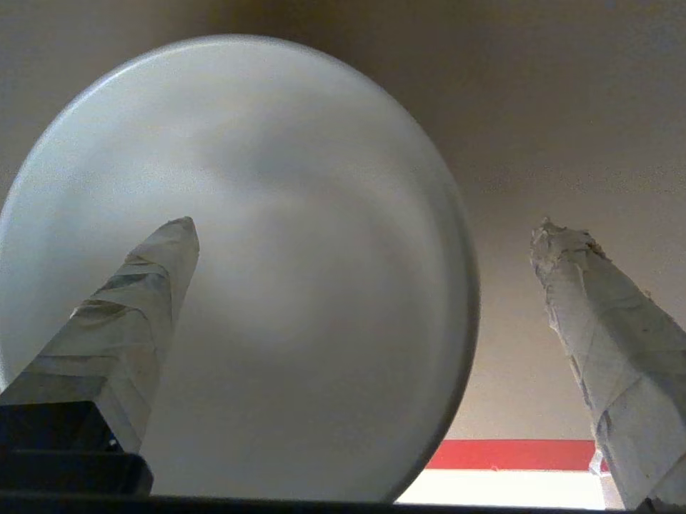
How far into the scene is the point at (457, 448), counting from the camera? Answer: 0.146 m or so.
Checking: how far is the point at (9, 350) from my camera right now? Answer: 0.111 m or so.
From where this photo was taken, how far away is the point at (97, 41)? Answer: I'd say 0.179 m.
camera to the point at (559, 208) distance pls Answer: 0.150 m or so.
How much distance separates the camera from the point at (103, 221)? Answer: Depth: 0.132 m.
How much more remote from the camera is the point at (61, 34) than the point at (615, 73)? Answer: That's about 0.033 m.
